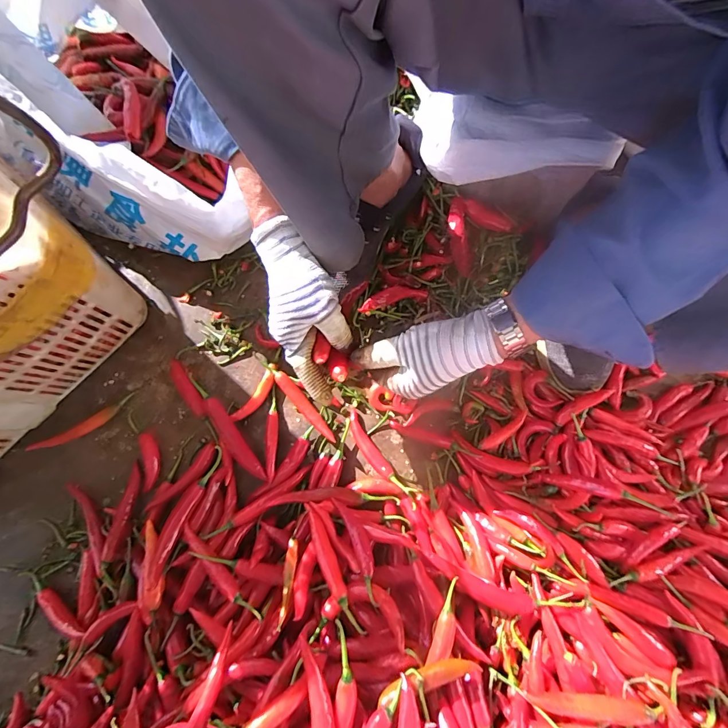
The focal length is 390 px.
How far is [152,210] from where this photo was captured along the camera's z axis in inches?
18.97

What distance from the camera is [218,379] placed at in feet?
1.770

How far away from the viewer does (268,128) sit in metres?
0.264

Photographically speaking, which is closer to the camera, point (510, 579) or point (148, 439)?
point (510, 579)

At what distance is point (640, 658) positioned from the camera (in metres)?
0.386

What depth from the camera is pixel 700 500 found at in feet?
1.507

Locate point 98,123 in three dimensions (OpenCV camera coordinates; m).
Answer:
(-0.323, -0.292, 0.470)

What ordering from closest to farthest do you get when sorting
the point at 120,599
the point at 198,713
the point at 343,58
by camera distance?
the point at 343,58, the point at 198,713, the point at 120,599

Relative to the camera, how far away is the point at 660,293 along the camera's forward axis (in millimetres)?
276

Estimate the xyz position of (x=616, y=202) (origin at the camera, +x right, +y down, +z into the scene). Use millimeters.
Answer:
(194, -124, 298)

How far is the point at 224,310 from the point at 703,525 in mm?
661

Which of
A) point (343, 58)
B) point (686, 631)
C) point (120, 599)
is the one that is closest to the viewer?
point (343, 58)

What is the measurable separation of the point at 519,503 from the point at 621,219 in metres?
0.324

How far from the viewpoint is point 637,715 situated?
0.341 m

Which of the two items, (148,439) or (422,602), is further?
(148,439)

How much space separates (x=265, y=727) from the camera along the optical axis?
31.1 cm

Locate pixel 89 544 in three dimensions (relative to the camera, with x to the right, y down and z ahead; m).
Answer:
(-0.336, 0.221, 0.473)

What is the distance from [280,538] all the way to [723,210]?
491 mm

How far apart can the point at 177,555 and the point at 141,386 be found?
0.232 meters

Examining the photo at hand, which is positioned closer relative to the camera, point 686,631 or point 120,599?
point 686,631

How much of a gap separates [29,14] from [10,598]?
68.7 centimetres

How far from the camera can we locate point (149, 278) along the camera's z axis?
0.567 m

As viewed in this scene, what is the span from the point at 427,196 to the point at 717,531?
530 millimetres
